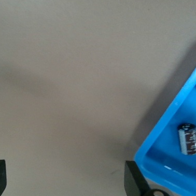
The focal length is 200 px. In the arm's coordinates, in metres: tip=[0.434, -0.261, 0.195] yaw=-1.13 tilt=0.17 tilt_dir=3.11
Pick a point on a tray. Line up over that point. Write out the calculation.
Tray: pixel (159, 145)
Where the gripper would land: (81, 102)
Offset right in the picture ≈ 0.143 m
Offset up in the picture ≈ -0.082 m
Picture right, in the arm's axes = (cos(yaw), sin(yaw)) = (cos(-1.13), sin(-1.13)) = (0.427, -0.904)
Picture up, in the arm's axes = (-sin(yaw), cos(yaw)) = (0.904, 0.427)
Move = offset right * picture right + offset up * picture up = 0.143 * (0.427, -0.904) + (-0.082) * (0.904, 0.427) = (-0.013, -0.164) m
Goal = tip + move = (0.434, -0.261) + (-0.013, -0.164) = (0.421, -0.425) m
Distance to move = sqrt((-0.013)^2 + (-0.164)^2) = 0.165 m
Lined up to begin with (within 0.02 m)? 0.165 >= 0.02, so no
